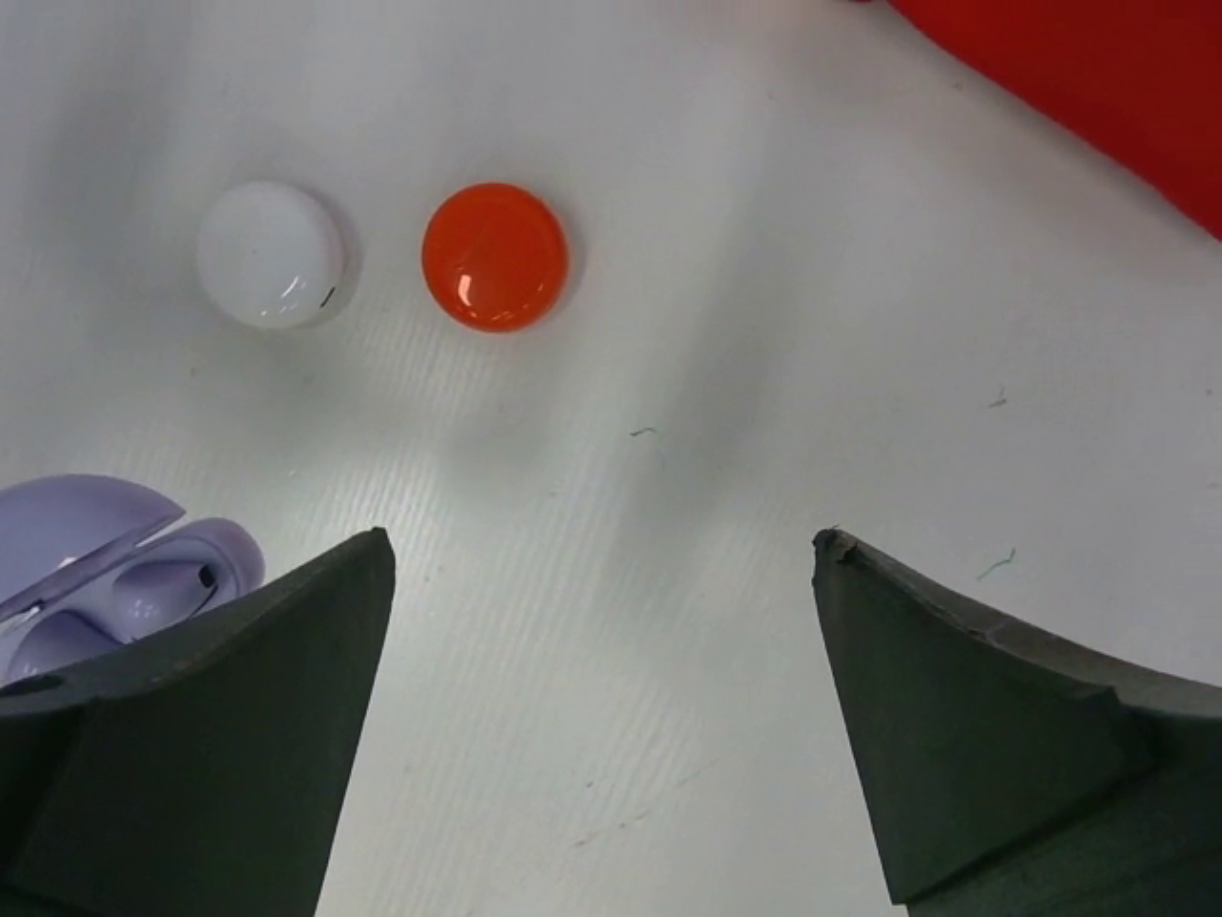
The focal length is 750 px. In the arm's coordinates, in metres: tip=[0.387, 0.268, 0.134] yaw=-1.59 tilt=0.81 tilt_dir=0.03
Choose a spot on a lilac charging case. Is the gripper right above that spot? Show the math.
Lilac charging case: at (90, 583)
Going straight down, the gripper lands at: (621, 480)
Gap right in the image ≈ -0.086 m
Gap up in the image ≈ -0.003 m
Image right, in the arm's axes = (cos(yaw), sin(yaw)) = (cos(-1.59), sin(-1.59)) = (-0.019, -1.000)
Image up, in the arm's axes = (-sin(yaw), cos(yaw)) = (1.000, -0.019)
Move = gap right × image right + gap up × image up = -0.086 × (-0.019, -1.000) + (-0.003) × (1.000, -0.019) = (-0.001, 0.086) m
Target = tip + move = (0.387, 0.268) + (-0.001, 0.086) = (0.386, 0.354) m
Length of the move = √((-0.001)² + 0.086²) = 0.086 m
Lined up (within 0.02 m)? 0.086 ≥ 0.02, so no
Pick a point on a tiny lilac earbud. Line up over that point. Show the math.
Tiny lilac earbud: at (159, 593)
Going straight down, the gripper lands at: (621, 480)
Gap right in the image ≈ -0.076 m
Gap up in the image ≈ -0.004 m
Image right, in the arm's axes = (cos(yaw), sin(yaw)) = (cos(-1.59), sin(-1.59)) = (-0.019, -1.000)
Image up, in the arm's axes = (-sin(yaw), cos(yaw)) = (1.000, -0.019)
Move = gap right × image right + gap up × image up = -0.076 × (-0.019, -1.000) + (-0.004) × (1.000, -0.019) = (-0.003, 0.076) m
Target = tip + move = (0.387, 0.268) + (-0.003, 0.076) = (0.384, 0.344) m
Length of the move = √((-0.003)² + 0.076²) = 0.076 m
Already lined up (within 0.02 m)? 0.076 ≥ 0.02, so no
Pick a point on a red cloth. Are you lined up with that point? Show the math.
Red cloth: at (1127, 71)
Going straight down, the gripper lands at: (621, 480)
Gap right in the image ≈ 0.146 m
Gap up in the image ≈ 0.122 m
Image right, in the arm's axes = (cos(yaw), sin(yaw)) = (cos(-1.59), sin(-1.59)) = (-0.019, -1.000)
Image up, in the arm's axes = (-sin(yaw), cos(yaw)) = (1.000, -0.019)
Move = gap right × image right + gap up × image up = 0.146 × (-0.019, -1.000) + 0.122 × (1.000, -0.019) = (0.119, -0.148) m
Target = tip + move = (0.387, 0.268) + (0.119, -0.148) = (0.506, 0.120) m
Length of the move = √(0.119² + (-0.148)²) = 0.190 m
Lined up (within 0.02 m)? 0.190 ≥ 0.02, so no
